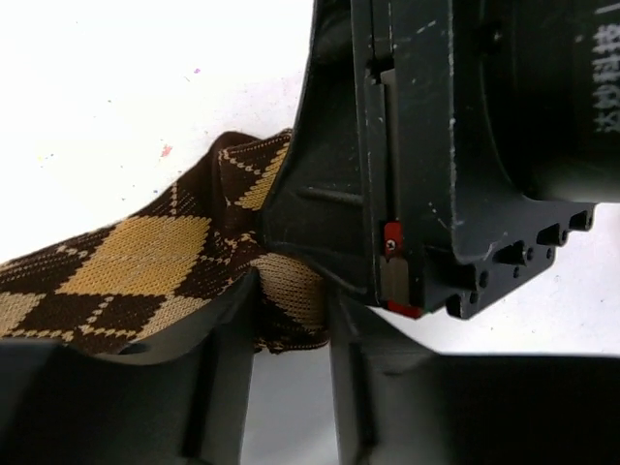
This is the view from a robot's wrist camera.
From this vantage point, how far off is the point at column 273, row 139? 0.141 m.
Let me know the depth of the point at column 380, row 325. 0.092 m.
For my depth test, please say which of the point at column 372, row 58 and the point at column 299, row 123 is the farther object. The point at column 299, row 123.
